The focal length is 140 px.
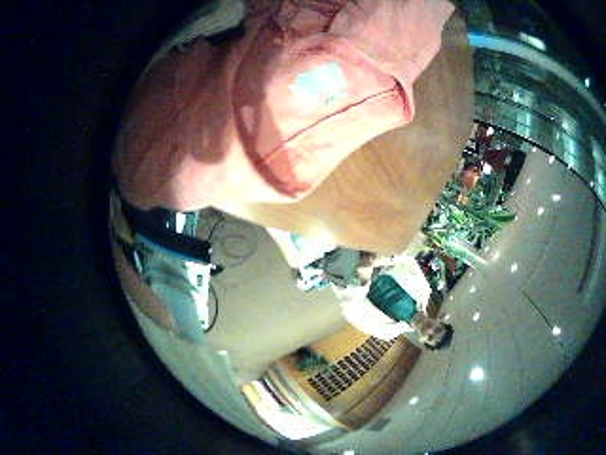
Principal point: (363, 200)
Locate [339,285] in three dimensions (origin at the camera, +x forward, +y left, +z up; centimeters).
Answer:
(66.3, 12.2, -44.0)

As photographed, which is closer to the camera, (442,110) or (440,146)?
(442,110)

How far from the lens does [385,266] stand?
2.602 feet

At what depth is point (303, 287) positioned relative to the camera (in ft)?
3.641

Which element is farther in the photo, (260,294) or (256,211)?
(260,294)

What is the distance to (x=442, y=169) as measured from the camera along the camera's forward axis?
35.2 cm

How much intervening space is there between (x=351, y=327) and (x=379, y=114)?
5.052 m

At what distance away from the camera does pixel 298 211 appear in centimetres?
12.2

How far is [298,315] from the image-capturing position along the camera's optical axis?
1.512 metres

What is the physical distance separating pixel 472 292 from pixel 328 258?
23.679 feet

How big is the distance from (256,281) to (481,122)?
2208 millimetres

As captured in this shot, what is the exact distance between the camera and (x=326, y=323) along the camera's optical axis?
232.6cm

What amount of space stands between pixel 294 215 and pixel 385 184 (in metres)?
0.125

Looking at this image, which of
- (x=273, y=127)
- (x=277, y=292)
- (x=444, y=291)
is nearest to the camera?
(x=273, y=127)

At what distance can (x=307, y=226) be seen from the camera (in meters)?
0.137

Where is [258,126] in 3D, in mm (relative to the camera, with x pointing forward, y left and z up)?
(66, 62, 44)

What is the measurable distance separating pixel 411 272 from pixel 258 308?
4.984 feet

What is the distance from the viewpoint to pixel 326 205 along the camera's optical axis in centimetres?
14.2

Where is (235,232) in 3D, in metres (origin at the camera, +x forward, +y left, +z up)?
(0.674, 0.786, -0.197)

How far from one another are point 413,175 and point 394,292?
74.5 cm

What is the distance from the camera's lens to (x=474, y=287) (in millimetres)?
4461

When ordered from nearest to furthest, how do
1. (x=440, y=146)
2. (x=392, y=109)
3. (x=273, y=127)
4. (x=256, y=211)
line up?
(x=273, y=127)
(x=256, y=211)
(x=392, y=109)
(x=440, y=146)

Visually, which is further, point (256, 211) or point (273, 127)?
point (256, 211)
